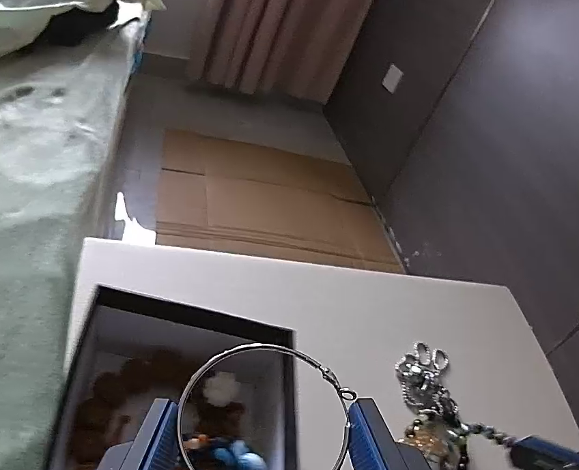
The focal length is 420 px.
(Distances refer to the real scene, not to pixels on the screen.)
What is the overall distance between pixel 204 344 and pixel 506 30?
1.07 m

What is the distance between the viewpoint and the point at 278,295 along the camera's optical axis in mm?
307

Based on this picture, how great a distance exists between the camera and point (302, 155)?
145.8 centimetres

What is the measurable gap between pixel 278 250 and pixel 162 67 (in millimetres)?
1018

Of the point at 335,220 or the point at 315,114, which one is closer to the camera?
the point at 335,220

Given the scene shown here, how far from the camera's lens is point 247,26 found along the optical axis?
1.40 metres

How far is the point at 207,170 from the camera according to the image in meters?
1.20

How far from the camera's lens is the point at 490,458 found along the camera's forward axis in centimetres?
26.0

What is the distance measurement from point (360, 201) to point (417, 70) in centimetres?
47.3

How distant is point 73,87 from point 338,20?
1.29 metres

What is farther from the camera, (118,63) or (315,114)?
(315,114)

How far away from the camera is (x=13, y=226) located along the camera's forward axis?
263mm

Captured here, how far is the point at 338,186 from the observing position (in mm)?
1386

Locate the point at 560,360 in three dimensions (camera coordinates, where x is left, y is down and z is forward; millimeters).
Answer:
(-522, 215, 656)

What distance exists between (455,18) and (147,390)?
126.2 cm

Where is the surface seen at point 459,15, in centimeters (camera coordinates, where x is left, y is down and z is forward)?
(-49.8, -65.7, 104.0)

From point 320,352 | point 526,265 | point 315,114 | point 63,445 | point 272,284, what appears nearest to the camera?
point 63,445

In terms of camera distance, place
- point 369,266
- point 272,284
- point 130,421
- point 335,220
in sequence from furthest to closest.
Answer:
point 335,220
point 369,266
point 272,284
point 130,421

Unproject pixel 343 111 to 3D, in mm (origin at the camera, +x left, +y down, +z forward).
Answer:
(-220, -501, 1641)

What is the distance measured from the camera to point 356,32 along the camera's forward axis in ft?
5.00

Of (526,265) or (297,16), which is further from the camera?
(297,16)

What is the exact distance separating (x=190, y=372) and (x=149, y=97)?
1434 millimetres

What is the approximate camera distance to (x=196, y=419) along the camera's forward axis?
0.635ft
